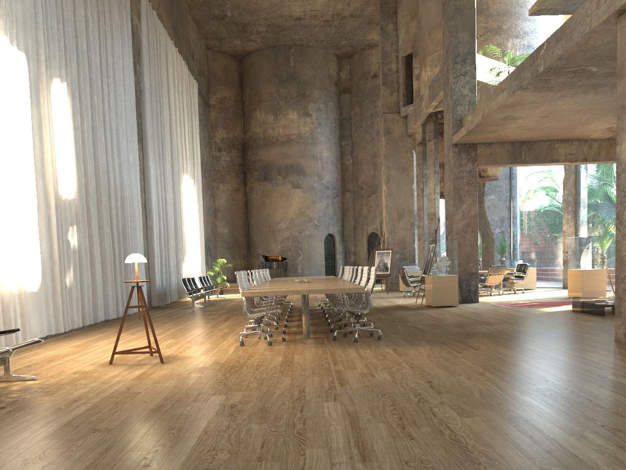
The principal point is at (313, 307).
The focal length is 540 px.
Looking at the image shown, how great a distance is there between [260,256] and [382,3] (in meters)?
12.5

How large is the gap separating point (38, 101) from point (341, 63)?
22.0m

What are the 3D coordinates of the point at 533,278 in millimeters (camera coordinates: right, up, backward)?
(7267, 952, -17665)

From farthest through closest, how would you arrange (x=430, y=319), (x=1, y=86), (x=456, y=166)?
1. (x=456, y=166)
2. (x=430, y=319)
3. (x=1, y=86)

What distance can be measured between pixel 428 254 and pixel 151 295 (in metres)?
31.4

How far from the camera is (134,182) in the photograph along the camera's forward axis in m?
13.4

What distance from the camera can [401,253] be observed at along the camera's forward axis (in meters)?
20.0

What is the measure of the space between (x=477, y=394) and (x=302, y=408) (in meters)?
1.41

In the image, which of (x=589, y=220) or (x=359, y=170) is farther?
(x=589, y=220)

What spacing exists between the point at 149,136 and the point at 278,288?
941cm

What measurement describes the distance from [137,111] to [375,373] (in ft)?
39.8

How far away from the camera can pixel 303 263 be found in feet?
86.9

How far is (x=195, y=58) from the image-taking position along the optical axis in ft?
74.8

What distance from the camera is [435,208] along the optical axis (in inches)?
750

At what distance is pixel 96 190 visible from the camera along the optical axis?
10967mm

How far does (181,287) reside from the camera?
17.8 m

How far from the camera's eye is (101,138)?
1130 centimetres

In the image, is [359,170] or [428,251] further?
[428,251]

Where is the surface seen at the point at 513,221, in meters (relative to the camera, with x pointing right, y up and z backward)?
(10.95, 4.73, -29.39)

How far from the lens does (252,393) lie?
4.60 meters

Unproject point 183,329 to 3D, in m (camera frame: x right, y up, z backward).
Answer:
(-2.34, -0.39, -9.67)

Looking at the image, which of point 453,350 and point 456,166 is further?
point 456,166

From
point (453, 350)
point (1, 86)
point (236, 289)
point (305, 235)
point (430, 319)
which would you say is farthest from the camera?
point (305, 235)
